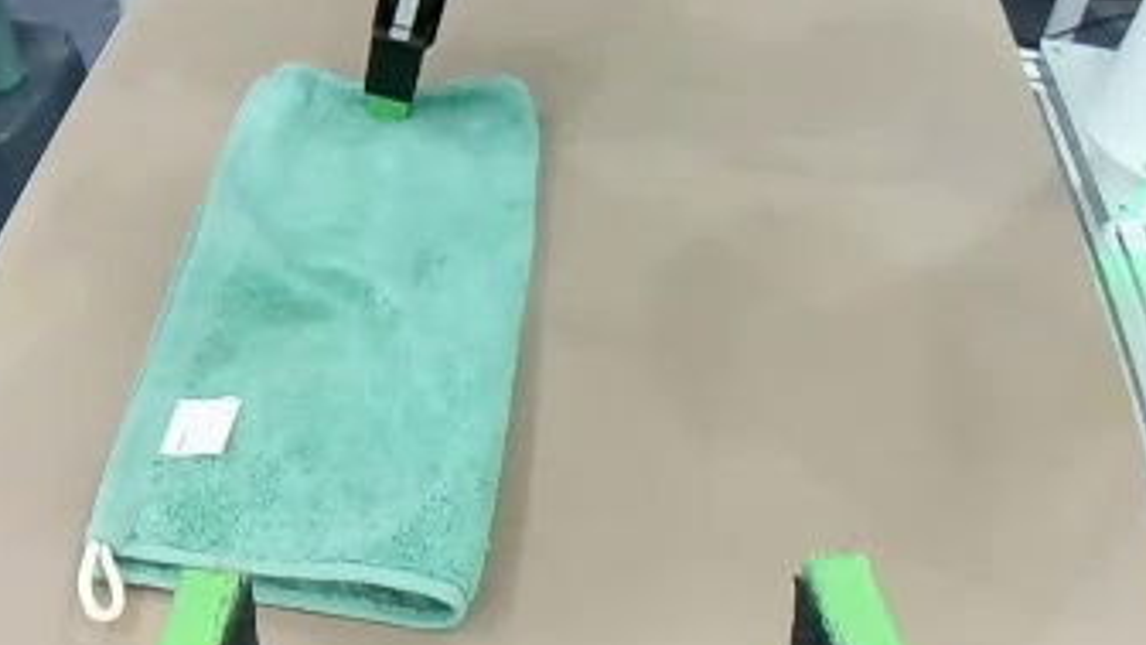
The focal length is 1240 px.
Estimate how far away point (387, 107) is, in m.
0.674
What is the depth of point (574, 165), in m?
0.683
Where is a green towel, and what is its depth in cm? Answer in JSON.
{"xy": [349, 291], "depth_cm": 60.5}
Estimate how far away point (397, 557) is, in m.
0.498
